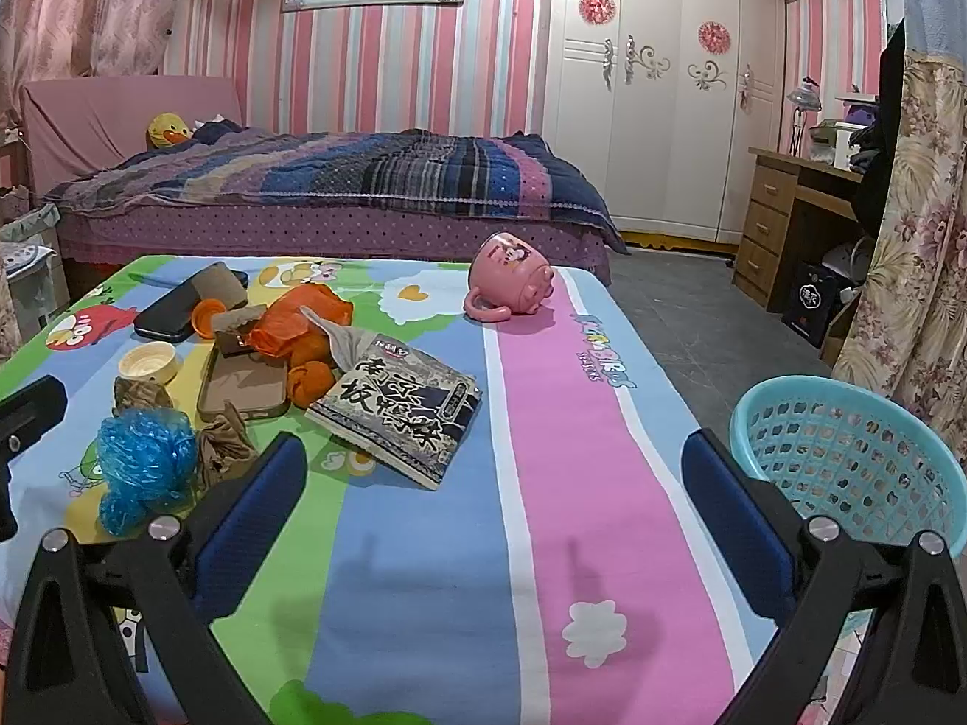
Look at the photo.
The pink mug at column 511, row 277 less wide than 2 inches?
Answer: No.
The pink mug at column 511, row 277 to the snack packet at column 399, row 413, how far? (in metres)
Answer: Around 0.220 metres, point to point.
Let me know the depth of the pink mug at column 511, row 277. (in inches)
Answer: Close to 18.5 inches.
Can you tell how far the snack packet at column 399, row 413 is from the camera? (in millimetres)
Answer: 292 millimetres.
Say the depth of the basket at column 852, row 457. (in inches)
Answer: Maybe 13.4 inches.
